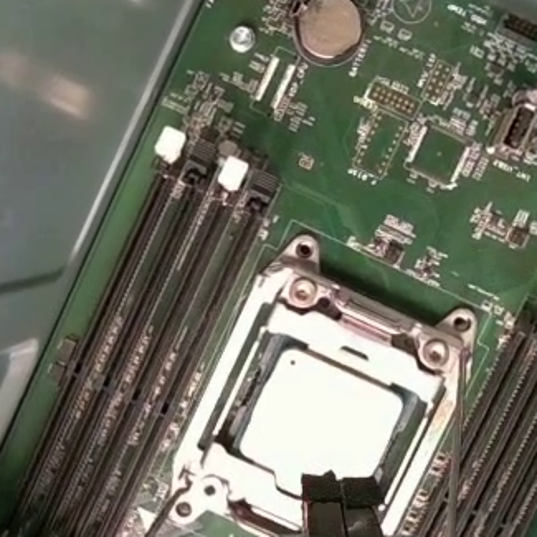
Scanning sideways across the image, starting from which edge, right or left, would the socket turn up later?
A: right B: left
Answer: B: left
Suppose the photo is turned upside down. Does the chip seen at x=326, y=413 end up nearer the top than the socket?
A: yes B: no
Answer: A: yes
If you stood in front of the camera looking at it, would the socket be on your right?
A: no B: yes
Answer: A: no
